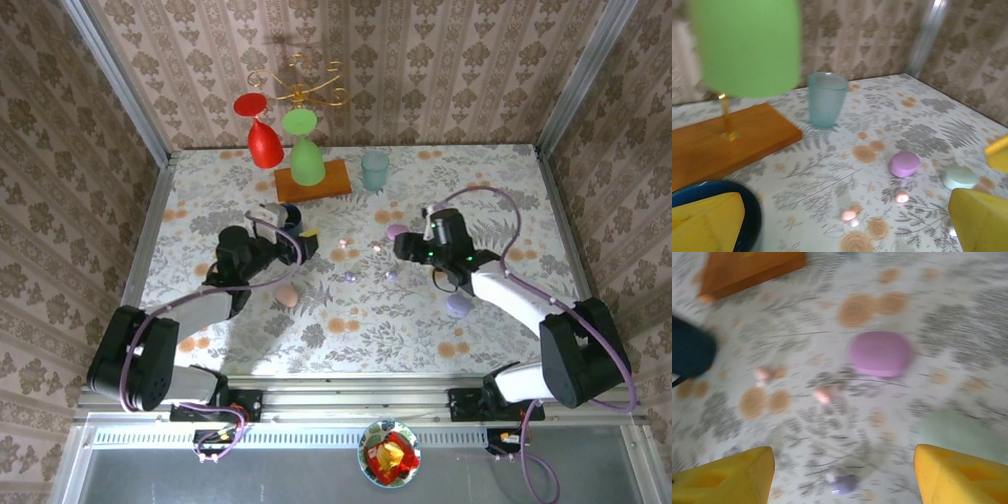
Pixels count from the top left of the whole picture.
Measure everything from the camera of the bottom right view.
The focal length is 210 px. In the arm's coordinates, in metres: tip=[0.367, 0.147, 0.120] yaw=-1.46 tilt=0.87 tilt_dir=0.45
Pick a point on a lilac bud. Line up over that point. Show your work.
Lilac bud: pixel (844, 483)
Going straight down, the gripper lands at: (886, 455)
Gap right in the picture ≈ -0.037 m
Gap up in the picture ≈ -0.022 m
Picture right, in the arm's axes = (cos(yaw), sin(yaw)) = (cos(-1.46), sin(-1.46)) = (0.111, -0.994)
Picture up, in the arm's axes = (-sin(yaw), cos(yaw)) = (0.994, 0.111)
Move = gap right × picture right + gap up × picture up = -0.037 × (0.111, -0.994) + (-0.022) × (0.994, 0.111) = (-0.026, 0.034) m
New position = tip + move = (0.367, 0.147) + (-0.026, 0.034) = (0.341, 0.181) m
Length of the move = √((-0.026)² + 0.034²) = 0.043 m
Lined up to begin with (within 0.02 m)? 0.043 ≥ 0.02, so no
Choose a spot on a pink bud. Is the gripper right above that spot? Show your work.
Pink bud: pixel (824, 393)
Going straight down, the gripper lands at: (886, 455)
Gap right in the picture ≈ -0.057 m
Gap up in the picture ≈ 0.062 m
Picture right, in the arm's axes = (cos(yaw), sin(yaw)) = (cos(-1.46), sin(-1.46)) = (0.111, -0.994)
Picture up, in the arm's axes = (-sin(yaw), cos(yaw)) = (0.994, 0.111)
Move = gap right × picture right + gap up × picture up = -0.057 × (0.111, -0.994) + 0.062 × (0.994, 0.111) = (0.055, 0.064) m
New position = tip + move = (0.367, 0.147) + (0.055, 0.064) = (0.422, 0.211) m
Length of the move = √(0.055² + 0.064²) = 0.084 m
Lined up (within 0.02 m)? 0.084 ≥ 0.02, so no
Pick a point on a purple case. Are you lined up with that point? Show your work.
Purple case: pixel (879, 353)
Going straight down, the gripper lands at: (886, 455)
Gap right in the picture ≈ 0.007 m (as if seen from straight overhead; perspective puts the point's pixel left of the landing spot)
Gap up in the picture ≈ 0.087 m
Picture right, in the arm's axes = (cos(yaw), sin(yaw)) = (cos(-1.46), sin(-1.46)) = (0.111, -0.994)
Picture up, in the arm's axes = (-sin(yaw), cos(yaw)) = (0.994, 0.111)
Move = gap right × picture right + gap up × picture up = 0.007 × (0.111, -0.994) + 0.087 × (0.994, 0.111) = (0.087, 0.003) m
New position = tip + move = (0.367, 0.147) + (0.087, 0.003) = (0.454, 0.150) m
Length of the move = √(0.087² + 0.003²) = 0.087 m
Lined up (within 0.02 m)? 0.087 ≥ 0.02, so no
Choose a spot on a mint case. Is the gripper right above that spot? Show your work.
Mint case: pixel (958, 436)
Going straight down, the gripper lands at: (886, 455)
Gap right in the picture ≈ 0.058 m
Gap up in the picture ≈ 0.012 m
Picture right, in the arm's axes = (cos(yaw), sin(yaw)) = (cos(-1.46), sin(-1.46)) = (0.111, -0.994)
Picture up, in the arm's axes = (-sin(yaw), cos(yaw)) = (0.994, 0.111)
Move = gap right × picture right + gap up × picture up = 0.058 × (0.111, -0.994) + 0.012 × (0.994, 0.111) = (0.018, -0.056) m
New position = tip + move = (0.367, 0.147) + (0.018, -0.056) = (0.385, 0.091) m
Length of the move = √(0.018² + (-0.056)²) = 0.059 m
Lined up (within 0.02 m)? 0.059 ≥ 0.02, so no
